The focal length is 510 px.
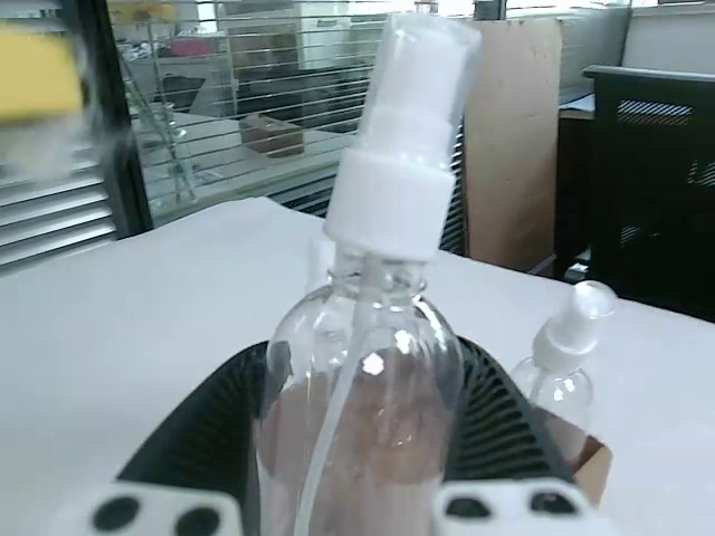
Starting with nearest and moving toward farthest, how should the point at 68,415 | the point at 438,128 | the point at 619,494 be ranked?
the point at 438,128
the point at 619,494
the point at 68,415

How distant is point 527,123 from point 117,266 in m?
0.99

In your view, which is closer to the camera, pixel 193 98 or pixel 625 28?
pixel 193 98

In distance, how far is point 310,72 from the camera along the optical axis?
0.87 m

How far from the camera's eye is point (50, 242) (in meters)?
0.64

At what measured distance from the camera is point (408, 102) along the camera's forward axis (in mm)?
89

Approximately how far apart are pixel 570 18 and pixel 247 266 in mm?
1335

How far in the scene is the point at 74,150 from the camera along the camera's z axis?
63.3 cm

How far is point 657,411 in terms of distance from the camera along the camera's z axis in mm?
345

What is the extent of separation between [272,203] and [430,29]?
73.3cm

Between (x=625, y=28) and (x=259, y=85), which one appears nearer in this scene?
(x=259, y=85)

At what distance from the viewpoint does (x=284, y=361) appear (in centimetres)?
10.8

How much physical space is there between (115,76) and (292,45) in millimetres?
309

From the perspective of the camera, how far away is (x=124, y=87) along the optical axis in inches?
25.32

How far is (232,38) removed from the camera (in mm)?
760

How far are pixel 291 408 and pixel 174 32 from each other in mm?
723

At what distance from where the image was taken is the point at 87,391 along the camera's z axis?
0.41 meters

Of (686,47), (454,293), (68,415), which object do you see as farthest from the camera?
(686,47)

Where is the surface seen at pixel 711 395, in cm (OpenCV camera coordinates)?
(25.1, 9.4, 35.3)

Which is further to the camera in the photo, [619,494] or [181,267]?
[181,267]

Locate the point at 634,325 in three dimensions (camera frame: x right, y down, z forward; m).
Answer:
(0.241, 0.055, 0.435)

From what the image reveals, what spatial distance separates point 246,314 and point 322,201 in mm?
485

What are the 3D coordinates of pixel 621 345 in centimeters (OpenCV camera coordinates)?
(21.9, 6.8, 41.2)
